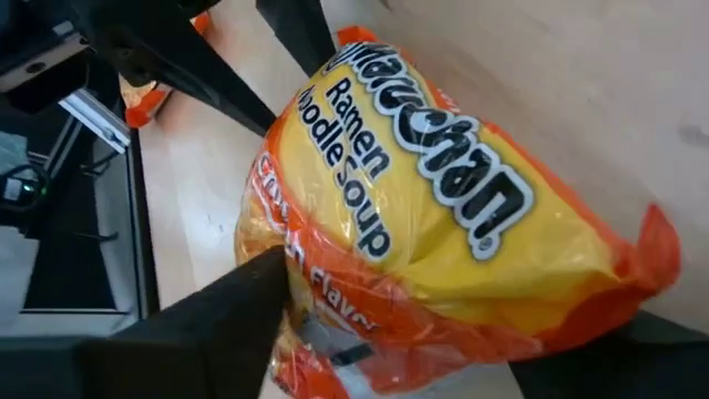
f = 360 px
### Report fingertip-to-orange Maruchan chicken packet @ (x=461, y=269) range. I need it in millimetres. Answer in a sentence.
I estimate 46 millimeters.

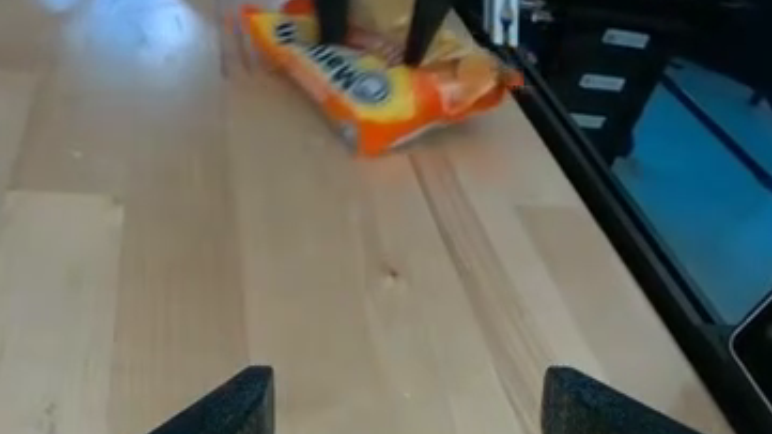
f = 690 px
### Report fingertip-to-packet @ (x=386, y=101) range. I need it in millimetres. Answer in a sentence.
I estimate 275 millimeters.

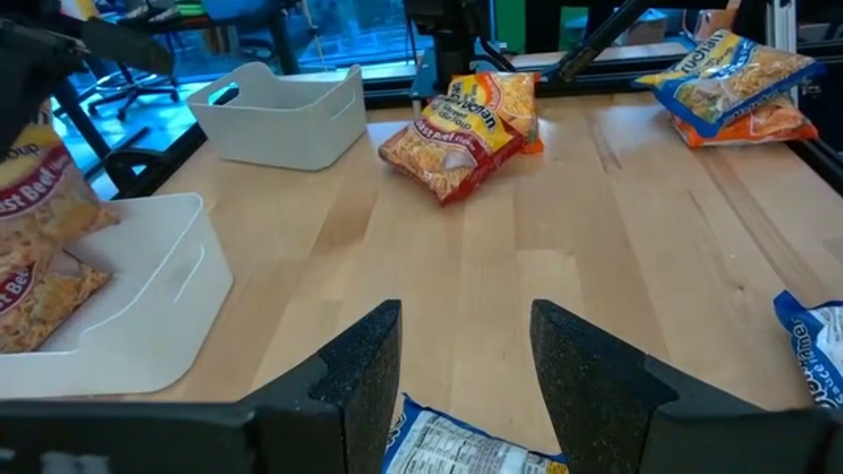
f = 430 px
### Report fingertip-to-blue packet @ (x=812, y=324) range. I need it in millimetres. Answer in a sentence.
I estimate 263 millimeters.

